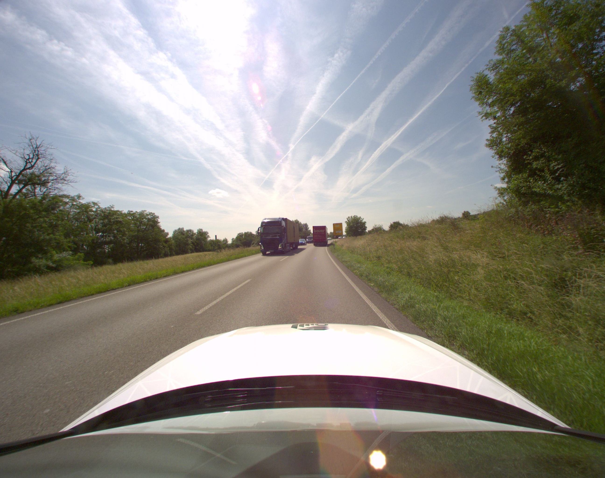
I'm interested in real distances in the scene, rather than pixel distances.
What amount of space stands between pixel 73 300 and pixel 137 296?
58.5 inches

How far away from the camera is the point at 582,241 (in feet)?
16.3

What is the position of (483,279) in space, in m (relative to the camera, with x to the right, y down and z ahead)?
(3.96, 0.93, 5.08)

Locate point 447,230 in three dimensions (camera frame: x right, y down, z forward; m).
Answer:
(6.80, -0.36, 10.93)

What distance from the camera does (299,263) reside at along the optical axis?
45.8ft

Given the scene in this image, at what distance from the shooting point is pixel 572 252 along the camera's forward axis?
4886 mm

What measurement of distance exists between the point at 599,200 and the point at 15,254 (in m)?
40.1

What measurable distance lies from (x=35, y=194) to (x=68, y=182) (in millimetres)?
5268

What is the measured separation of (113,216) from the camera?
170 ft

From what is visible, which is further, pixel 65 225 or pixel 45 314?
pixel 65 225

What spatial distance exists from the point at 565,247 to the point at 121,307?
10580 millimetres

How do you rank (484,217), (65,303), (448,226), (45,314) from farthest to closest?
1. (448,226)
2. (484,217)
3. (65,303)
4. (45,314)

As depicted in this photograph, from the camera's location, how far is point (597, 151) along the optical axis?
5.80m

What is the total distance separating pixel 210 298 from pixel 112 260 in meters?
72.1

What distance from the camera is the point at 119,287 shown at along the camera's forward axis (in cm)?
792

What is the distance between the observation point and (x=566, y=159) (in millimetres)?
6590

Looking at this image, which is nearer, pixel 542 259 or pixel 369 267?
pixel 542 259

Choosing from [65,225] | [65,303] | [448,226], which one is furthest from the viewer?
[65,225]

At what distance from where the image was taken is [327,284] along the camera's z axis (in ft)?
24.7

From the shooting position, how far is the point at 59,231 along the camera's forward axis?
27.7m

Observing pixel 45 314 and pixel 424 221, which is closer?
pixel 45 314

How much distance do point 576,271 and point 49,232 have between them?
41.6 meters

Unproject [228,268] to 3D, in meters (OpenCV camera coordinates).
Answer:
(-4.29, 1.69, 12.38)
